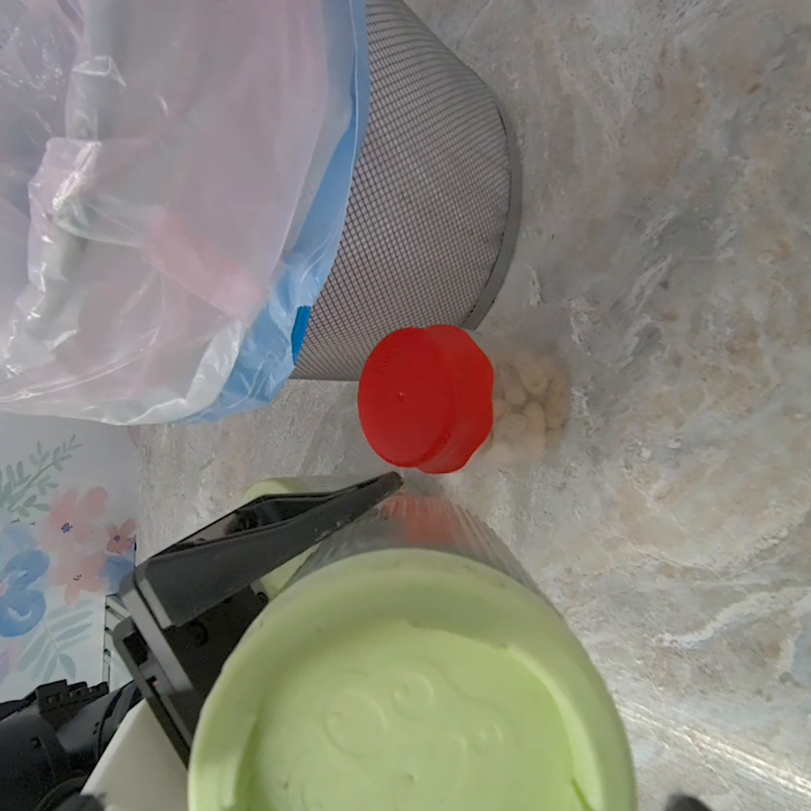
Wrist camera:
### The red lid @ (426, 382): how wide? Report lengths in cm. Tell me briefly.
About 7.1 cm.

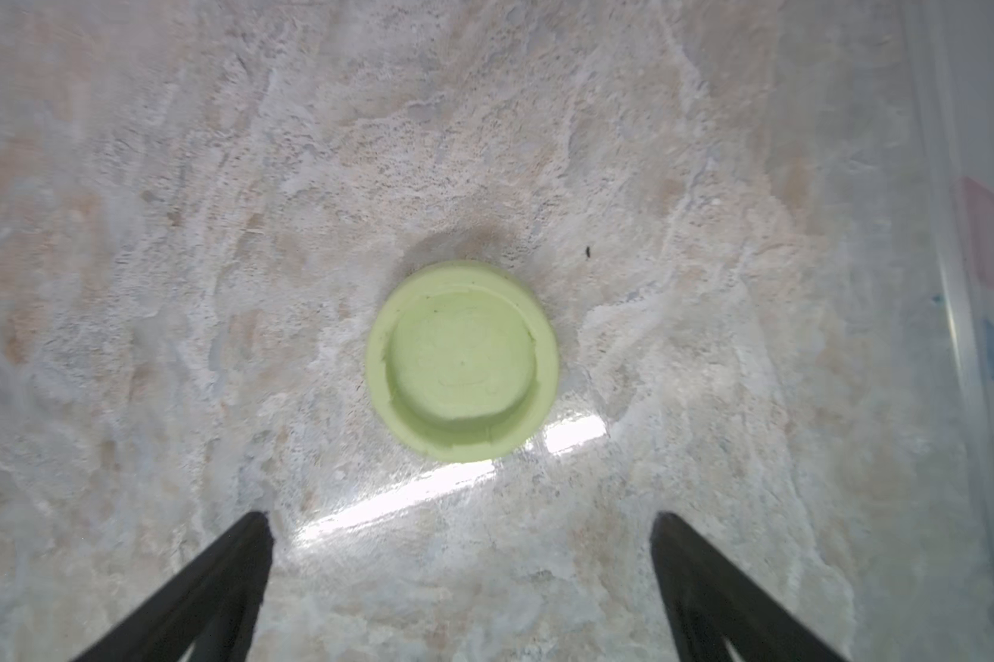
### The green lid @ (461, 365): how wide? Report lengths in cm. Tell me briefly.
About 7.8 cm.

